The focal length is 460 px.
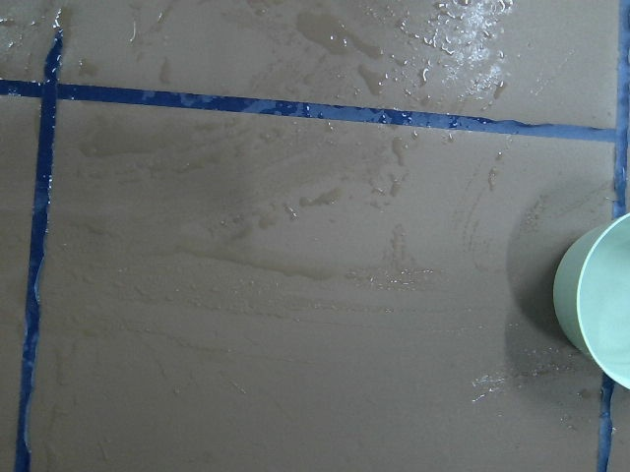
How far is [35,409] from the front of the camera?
297 mm

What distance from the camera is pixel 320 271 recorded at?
31.2 cm

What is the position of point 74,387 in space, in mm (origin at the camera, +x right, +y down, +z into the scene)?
(-158, 98, 299)

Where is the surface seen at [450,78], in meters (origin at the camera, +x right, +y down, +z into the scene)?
(0.094, -0.112, 0.320)

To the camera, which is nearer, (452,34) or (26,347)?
(26,347)

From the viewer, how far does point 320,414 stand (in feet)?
1.020

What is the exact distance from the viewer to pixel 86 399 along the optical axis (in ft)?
0.982

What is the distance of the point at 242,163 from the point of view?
1.012 ft

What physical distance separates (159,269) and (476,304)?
0.218m

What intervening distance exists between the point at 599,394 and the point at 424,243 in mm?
168

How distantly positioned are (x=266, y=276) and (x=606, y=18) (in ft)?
1.007

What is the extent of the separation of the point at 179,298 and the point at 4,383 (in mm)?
125

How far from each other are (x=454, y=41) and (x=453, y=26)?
0.037ft

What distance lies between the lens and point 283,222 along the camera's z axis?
310 mm

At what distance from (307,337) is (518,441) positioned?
0.166 meters

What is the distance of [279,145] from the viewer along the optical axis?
31.0cm

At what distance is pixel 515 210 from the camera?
12.69 inches

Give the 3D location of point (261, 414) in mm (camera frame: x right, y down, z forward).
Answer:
(-36, 118, 308)

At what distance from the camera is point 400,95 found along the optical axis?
0.317 meters
